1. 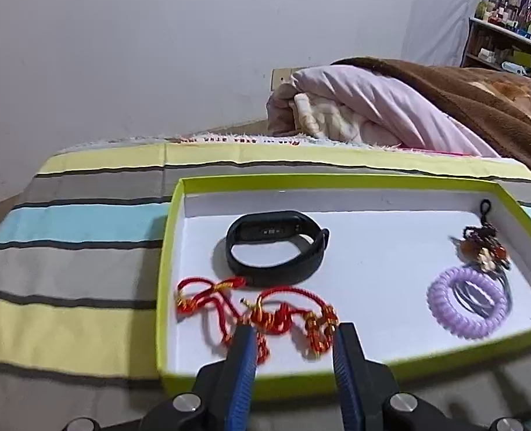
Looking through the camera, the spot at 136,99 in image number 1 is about 110 cm away.
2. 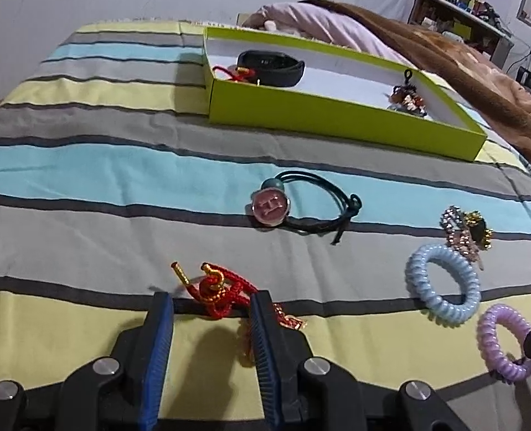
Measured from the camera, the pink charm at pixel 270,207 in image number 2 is 18 cm away.
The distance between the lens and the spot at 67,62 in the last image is 27 cm.
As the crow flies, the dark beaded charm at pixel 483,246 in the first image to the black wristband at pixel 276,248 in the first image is 15 cm.
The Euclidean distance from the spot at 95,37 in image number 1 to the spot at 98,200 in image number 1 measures 90 cm.
